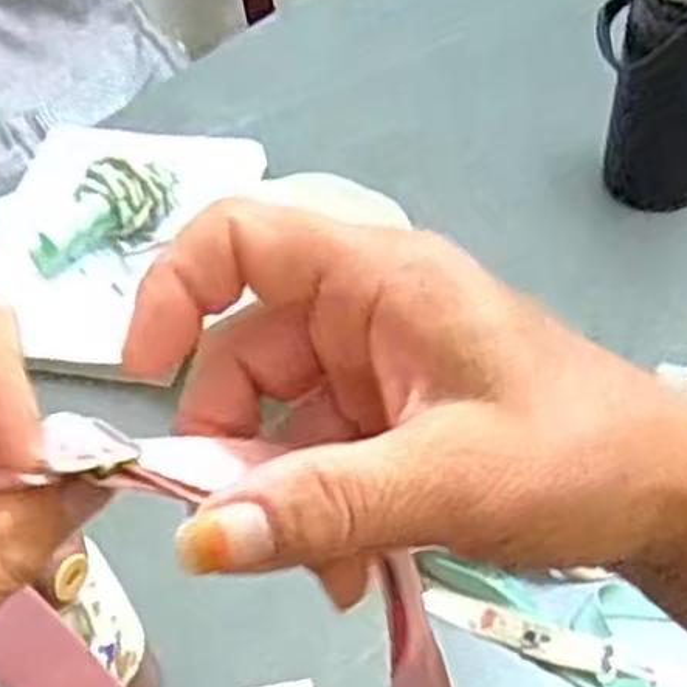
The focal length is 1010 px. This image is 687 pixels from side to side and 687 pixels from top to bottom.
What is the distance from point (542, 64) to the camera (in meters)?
1.121

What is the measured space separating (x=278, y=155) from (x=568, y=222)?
0.308 m

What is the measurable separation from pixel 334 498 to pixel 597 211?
83.2 centimetres

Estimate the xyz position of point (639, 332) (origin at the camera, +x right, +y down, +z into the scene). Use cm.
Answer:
(25.4, -0.7, 86.7)

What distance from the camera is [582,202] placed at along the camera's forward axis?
986 mm

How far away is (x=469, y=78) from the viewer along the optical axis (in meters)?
1.139

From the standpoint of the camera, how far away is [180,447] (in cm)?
23.4

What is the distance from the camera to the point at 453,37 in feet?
3.854

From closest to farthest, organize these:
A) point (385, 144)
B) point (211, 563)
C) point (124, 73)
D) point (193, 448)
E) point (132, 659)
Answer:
point (211, 563)
point (193, 448)
point (132, 659)
point (385, 144)
point (124, 73)

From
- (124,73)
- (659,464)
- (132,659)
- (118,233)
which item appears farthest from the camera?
(124,73)

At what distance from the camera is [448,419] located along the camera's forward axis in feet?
0.681

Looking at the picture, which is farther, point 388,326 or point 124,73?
point 124,73

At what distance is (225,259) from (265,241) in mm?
10

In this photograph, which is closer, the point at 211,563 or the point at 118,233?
the point at 211,563

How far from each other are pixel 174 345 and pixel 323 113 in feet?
3.041

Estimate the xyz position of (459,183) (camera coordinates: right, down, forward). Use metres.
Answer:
(0.119, -0.157, 1.055)

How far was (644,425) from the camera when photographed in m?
0.214

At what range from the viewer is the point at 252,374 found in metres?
0.250

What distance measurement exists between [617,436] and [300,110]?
3.164ft

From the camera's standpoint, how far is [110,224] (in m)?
0.914

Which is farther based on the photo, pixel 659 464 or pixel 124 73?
pixel 124 73

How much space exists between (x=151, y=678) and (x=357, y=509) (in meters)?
0.499

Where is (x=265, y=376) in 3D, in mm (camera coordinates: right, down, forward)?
(-19, 9, 251)
